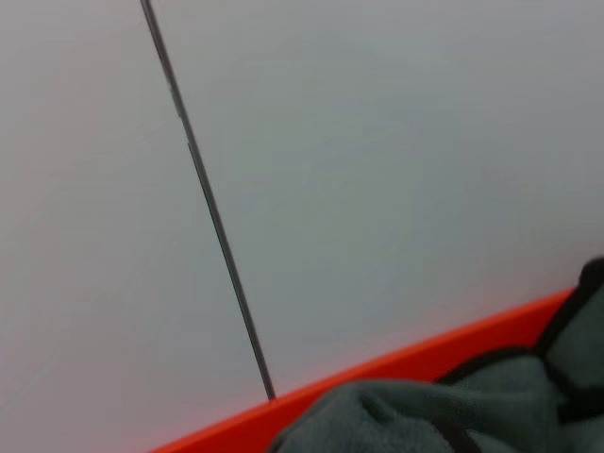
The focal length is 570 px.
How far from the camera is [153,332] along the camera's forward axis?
300 millimetres

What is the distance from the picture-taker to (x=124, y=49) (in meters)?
0.28

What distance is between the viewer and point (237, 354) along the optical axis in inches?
12.17

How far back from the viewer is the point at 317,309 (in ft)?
1.02

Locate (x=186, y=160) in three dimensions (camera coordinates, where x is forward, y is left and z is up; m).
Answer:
(0.293, 0.056, 0.035)

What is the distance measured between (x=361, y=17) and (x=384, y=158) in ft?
0.24

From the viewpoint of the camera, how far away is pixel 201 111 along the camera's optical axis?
289mm

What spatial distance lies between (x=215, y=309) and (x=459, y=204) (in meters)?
0.15

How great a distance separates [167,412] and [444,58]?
9.43 inches

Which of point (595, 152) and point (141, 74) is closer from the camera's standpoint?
point (141, 74)

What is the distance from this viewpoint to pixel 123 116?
28.5 centimetres

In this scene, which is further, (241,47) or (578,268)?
(578,268)

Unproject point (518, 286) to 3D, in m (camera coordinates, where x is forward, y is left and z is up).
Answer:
(0.334, -0.129, -0.033)

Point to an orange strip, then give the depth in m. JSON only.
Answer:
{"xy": [396, 362], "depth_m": 0.321}

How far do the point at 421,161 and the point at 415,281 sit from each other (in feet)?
0.22

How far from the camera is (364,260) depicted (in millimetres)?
314

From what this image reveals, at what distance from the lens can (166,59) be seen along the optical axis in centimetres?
28.4
